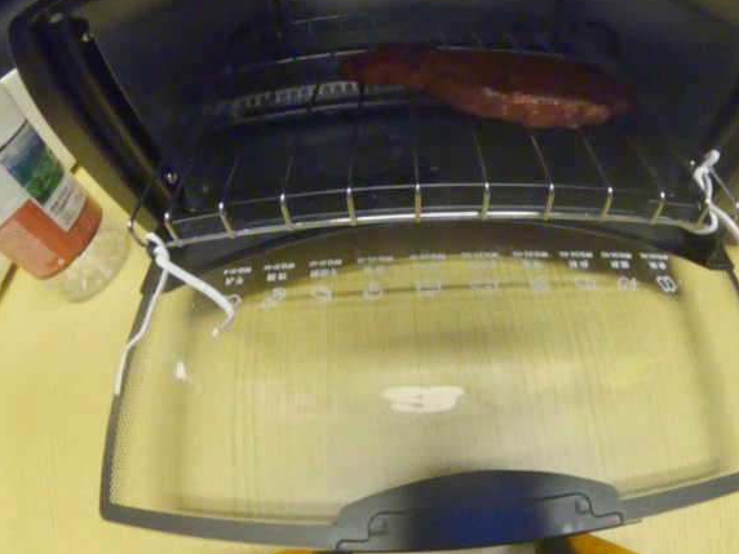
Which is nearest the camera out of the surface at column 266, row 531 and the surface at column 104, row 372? The surface at column 266, row 531.
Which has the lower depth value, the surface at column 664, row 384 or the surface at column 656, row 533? The surface at column 656, row 533.
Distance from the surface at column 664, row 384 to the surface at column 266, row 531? 7.8 inches.
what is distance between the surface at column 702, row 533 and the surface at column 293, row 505 8.0 inches.
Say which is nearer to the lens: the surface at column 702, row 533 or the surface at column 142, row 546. The surface at column 702, row 533.
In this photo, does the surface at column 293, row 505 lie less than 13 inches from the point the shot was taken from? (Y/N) Y.
